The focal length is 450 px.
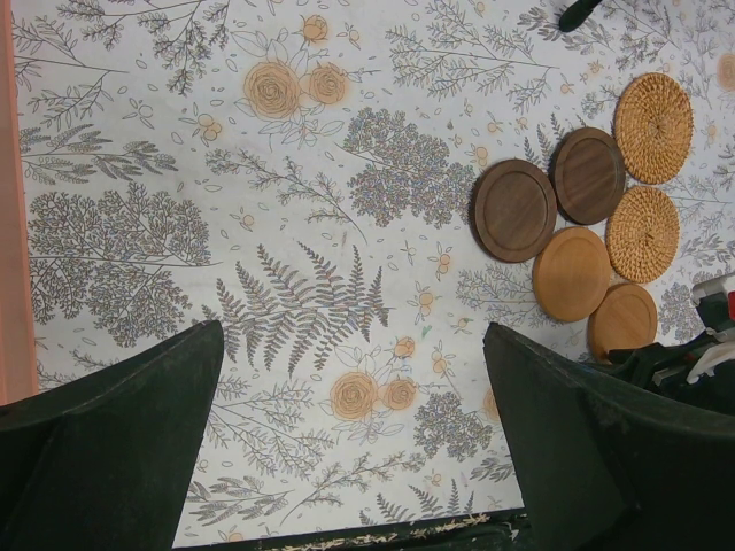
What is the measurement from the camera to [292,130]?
323 millimetres

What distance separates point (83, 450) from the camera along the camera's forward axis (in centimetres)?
7.5

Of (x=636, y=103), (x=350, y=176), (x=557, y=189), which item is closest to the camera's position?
(x=350, y=176)

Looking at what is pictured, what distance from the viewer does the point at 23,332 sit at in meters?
0.27

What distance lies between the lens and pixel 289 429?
13.57 inches

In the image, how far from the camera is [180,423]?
0.379ft

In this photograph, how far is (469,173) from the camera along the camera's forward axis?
0.38 meters

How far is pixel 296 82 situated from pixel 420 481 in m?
0.34

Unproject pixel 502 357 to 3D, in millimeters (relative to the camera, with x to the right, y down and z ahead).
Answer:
(43, 23, 134)

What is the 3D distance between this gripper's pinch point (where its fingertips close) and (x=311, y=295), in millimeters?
194

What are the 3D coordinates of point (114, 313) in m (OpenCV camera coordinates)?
(-0.161, 0.023, 0.295)

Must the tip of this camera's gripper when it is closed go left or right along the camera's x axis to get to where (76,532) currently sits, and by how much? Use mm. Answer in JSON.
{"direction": "left", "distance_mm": 46}

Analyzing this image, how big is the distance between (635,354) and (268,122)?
1.034 ft

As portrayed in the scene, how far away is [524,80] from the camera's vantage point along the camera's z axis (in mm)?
388

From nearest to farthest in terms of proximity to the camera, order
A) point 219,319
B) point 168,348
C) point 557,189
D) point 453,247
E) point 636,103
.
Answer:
point 168,348 < point 219,319 < point 453,247 < point 557,189 < point 636,103

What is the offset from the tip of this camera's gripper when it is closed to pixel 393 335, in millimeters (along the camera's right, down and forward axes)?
(30, 28, 219)

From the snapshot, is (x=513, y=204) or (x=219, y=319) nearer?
(x=219, y=319)

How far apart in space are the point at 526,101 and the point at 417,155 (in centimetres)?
11.9

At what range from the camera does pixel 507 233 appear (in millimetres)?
391

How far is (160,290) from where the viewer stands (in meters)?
0.30

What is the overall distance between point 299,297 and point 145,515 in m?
0.24

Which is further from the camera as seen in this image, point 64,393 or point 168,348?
point 168,348

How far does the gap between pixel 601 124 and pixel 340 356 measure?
1.078ft

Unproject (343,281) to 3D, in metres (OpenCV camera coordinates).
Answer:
(-0.011, 0.002, 0.348)

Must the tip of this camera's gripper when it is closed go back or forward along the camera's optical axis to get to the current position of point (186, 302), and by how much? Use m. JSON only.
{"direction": "forward", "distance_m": 0.160}

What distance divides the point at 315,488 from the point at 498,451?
0.18 meters
